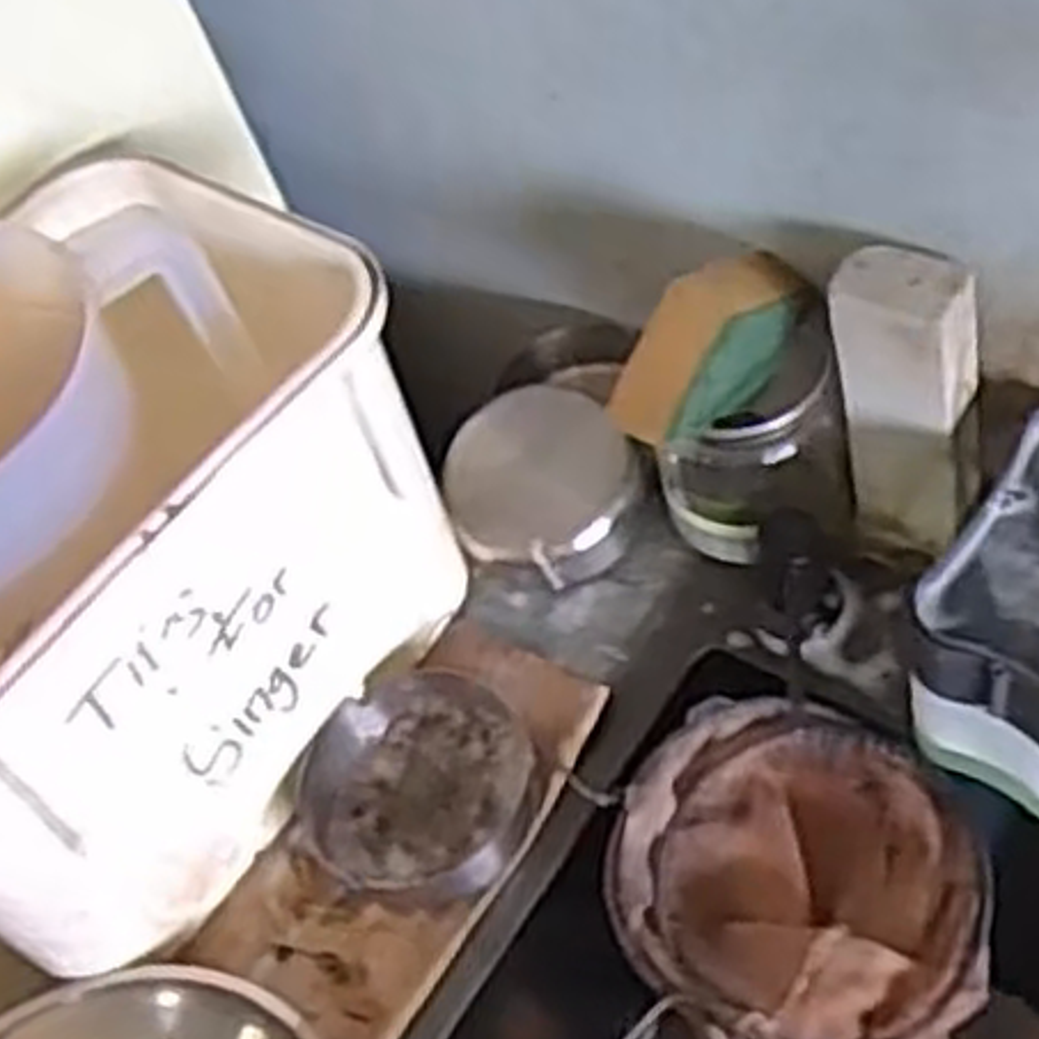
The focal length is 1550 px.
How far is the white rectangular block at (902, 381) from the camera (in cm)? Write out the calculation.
Edge pixels: (900, 246), (922, 553)
Actual size ~ 13.7 cm
Size in the image = sqrt((922 - 900)**2 + (553 - 246)**2) = 308 px
Distance from the camera = focal length * actual size / size in the image = 1550 * 13.7 / 308 = 68.9 cm
